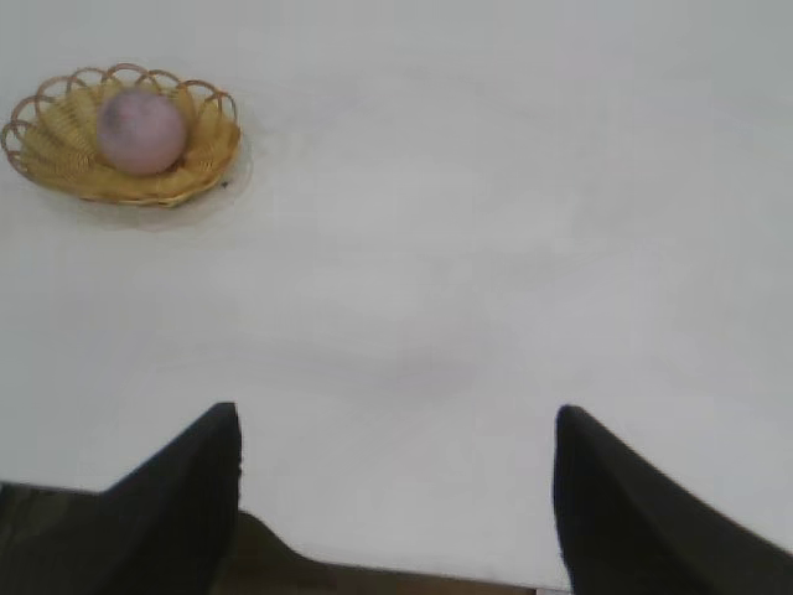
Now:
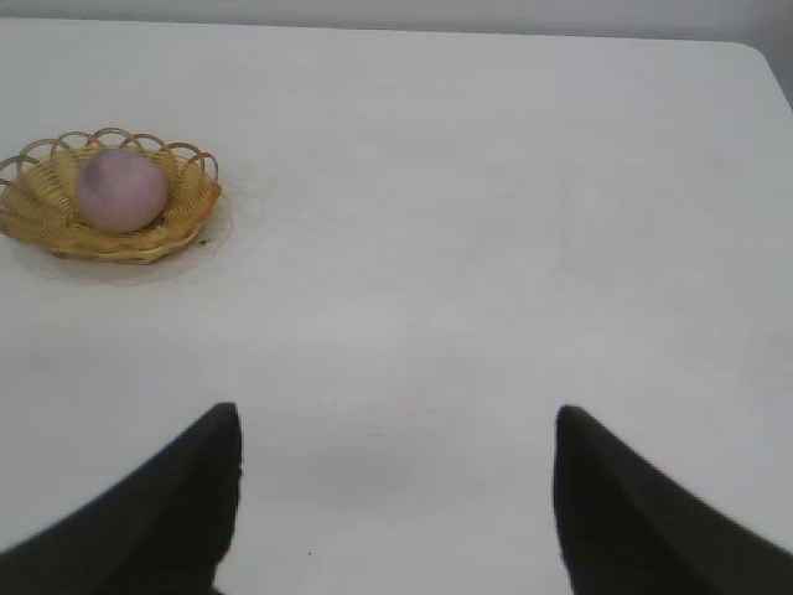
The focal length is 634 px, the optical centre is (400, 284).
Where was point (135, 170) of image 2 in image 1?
[154, 112]
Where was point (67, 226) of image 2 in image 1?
[89, 168]
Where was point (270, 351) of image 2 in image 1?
[294, 300]
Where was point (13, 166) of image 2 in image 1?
[30, 106]
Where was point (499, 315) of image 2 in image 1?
[517, 266]
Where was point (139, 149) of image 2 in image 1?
[155, 86]
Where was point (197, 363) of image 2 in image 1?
[225, 311]
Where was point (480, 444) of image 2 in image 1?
[494, 394]
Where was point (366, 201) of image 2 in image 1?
[385, 142]
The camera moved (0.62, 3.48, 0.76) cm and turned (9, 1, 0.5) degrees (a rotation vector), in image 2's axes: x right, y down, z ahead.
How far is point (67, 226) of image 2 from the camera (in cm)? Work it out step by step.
Match in image 1: (89, 168)
Lens distortion: small
Without the rotation = (89, 168) rotated by (-9, -1, -0.5) degrees = (80, 271)
Disparity in y = 271 − 226 = 45 px
Pixels from centre = 271 − 284 = -13 px
Depth = (focal length × move down − pixels from centre × move ahead) / disparity = (634 × 3.48 − (-13) × 0.76) / 45 = (2206.32 − (-9.88)) / 45 = 2216.2 / 45 = 49.2 cm
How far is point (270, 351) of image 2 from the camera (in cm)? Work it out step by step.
Match in image 1: (294, 300)
Lens distortion: small
Without the rotation = (294, 300) rotated by (-9, -1, -0.5) degrees = (281, 402)
Disparity in y = 402 − 351 = 51 px
Pixels from centre = 402 − 284 = 118 px
Depth = (focal length × move down − pixels from centre × move ahead) / disparity = (634 × 3.48 − 118 × 0.76) / 51 = (2206.32 − 89.68) / 51 = 2116.64 / 51 = 41.5 cm
